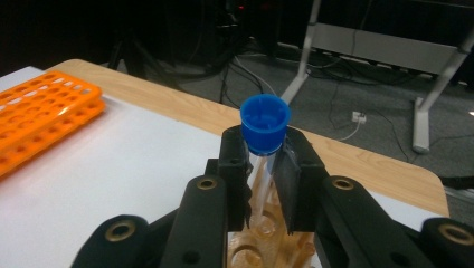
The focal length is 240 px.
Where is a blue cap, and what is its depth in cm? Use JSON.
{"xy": [264, 108], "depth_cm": 7.3}
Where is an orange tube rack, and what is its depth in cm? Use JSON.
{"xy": [53, 103], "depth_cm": 35.5}
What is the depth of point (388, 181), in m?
0.35
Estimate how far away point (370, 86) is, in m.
1.68
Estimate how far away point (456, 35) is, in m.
1.47
